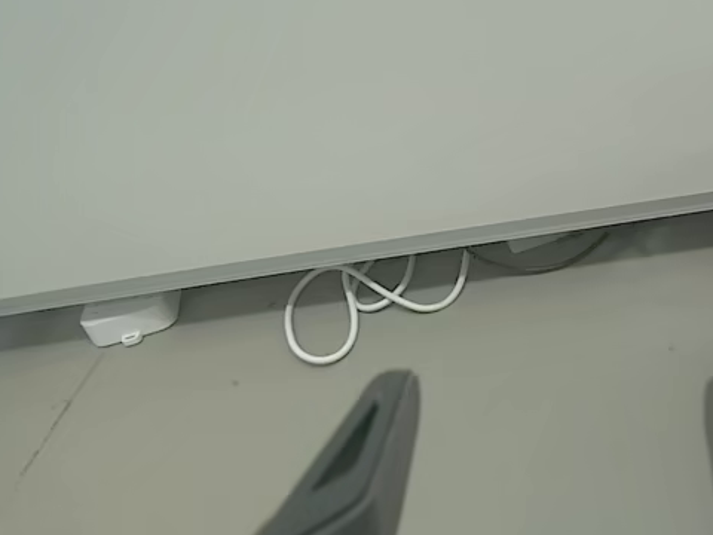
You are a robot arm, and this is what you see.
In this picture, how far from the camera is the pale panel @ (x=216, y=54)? 65.2 cm
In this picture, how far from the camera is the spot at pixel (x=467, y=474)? 57.4 cm
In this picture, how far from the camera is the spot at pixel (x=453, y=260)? 80.7 cm
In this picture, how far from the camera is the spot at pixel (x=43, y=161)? 74.8 cm
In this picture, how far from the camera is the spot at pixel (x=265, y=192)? 72.6 cm
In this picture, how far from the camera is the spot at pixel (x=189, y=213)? 75.7 cm
